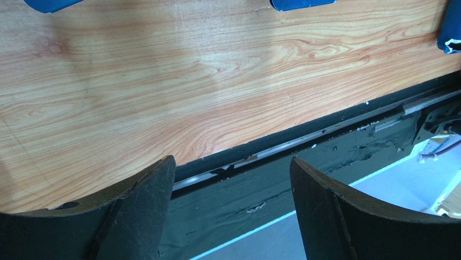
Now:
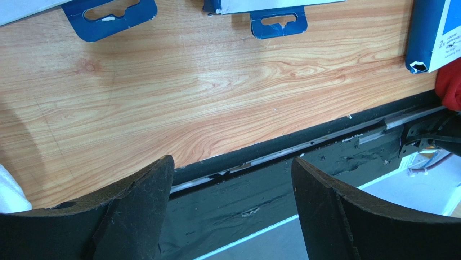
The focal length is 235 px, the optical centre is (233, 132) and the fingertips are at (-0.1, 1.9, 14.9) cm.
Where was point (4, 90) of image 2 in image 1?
out of view
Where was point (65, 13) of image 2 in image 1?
out of view
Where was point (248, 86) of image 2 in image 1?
[259, 70]
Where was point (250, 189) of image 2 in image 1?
[257, 184]
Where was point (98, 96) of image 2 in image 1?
[71, 86]
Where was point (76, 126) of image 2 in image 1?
[45, 124]
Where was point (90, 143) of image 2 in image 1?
[67, 144]
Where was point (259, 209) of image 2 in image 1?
[265, 204]
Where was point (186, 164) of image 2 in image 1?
[185, 162]
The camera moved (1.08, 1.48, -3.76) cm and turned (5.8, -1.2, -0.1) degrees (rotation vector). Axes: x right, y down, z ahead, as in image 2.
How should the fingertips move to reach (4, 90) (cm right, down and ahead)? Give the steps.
In image 1: out of view, so can't triangulate
Depth ≈ 15.7 cm
Right of the camera ≈ -15.5 cm
Down from the camera ≈ -2.8 cm
From the fingertips = (right, down, depth) − fingertips = (-15.5, -2.8, 15.7) − (-0.1, 1.9, 14.9) = (-15.4, -4.7, 0.8) cm
Between the fingers? no
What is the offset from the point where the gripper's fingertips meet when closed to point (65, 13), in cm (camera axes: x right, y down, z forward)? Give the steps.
In image 1: out of view, so can't triangulate
Depth ≈ 13.4 cm
Right of the camera ≈ -9.7 cm
Down from the camera ≈ -6.9 cm
From the fingertips = (right, down, depth) − fingertips = (-9.7, -6.9, 13.4) − (-0.1, 1.9, 14.9) = (-9.6, -8.8, -1.5) cm
Between the fingers? no
